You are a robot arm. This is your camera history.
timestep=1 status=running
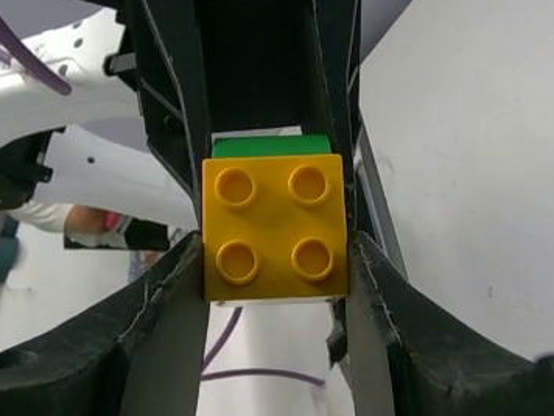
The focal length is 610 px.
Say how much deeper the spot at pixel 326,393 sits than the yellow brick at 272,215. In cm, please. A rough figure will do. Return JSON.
{"value_cm": 54}
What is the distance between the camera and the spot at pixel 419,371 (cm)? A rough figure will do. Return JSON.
{"value_cm": 7}
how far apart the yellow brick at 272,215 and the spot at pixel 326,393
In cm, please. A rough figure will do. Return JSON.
{"value_cm": 58}
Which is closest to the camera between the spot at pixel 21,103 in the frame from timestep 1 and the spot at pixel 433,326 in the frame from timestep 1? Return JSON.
{"value": "spot at pixel 433,326 in the frame from timestep 1"}
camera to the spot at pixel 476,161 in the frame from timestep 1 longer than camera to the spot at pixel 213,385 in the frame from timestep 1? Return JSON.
{"value": false}
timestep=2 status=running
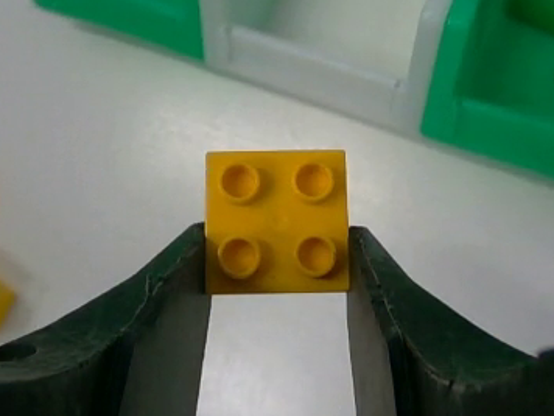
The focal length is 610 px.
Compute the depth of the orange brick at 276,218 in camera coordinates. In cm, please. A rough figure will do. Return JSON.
{"value_cm": 13}
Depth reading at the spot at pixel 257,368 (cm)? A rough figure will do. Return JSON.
{"value_cm": 34}
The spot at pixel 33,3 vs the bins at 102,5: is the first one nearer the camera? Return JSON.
{"value": false}
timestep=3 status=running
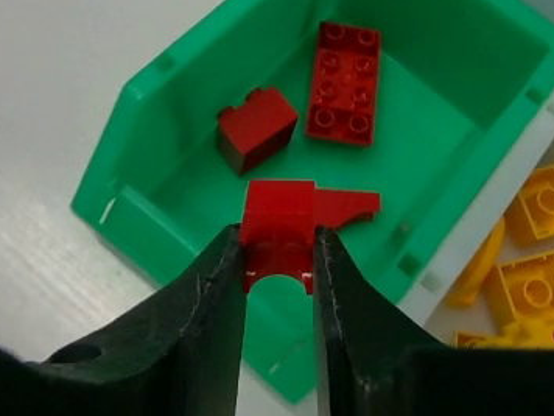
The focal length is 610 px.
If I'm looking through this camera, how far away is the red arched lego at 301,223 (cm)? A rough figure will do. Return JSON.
{"value_cm": 14}
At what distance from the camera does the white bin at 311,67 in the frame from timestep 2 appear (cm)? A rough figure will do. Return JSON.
{"value_cm": 30}
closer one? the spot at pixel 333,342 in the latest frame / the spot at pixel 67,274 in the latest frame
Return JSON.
{"value": "spot at pixel 333,342 in the latest frame"}
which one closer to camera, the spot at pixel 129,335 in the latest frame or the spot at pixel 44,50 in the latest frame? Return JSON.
{"value": "spot at pixel 129,335 in the latest frame"}
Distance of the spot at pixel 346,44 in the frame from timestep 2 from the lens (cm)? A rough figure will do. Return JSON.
{"value_cm": 33}
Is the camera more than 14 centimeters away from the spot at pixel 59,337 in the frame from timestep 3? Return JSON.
{"value": true}
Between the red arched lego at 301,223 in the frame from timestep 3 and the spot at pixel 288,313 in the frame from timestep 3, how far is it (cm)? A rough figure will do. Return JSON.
{"value_cm": 10}
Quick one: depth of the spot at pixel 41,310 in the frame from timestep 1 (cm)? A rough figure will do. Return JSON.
{"value_cm": 261}
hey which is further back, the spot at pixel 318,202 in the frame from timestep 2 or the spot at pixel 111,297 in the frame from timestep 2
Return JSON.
{"value": "spot at pixel 318,202 in the frame from timestep 2"}
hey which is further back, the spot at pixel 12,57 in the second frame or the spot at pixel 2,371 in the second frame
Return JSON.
{"value": "spot at pixel 12,57 in the second frame"}
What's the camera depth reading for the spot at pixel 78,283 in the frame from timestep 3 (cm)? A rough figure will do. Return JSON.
{"value_cm": 27}
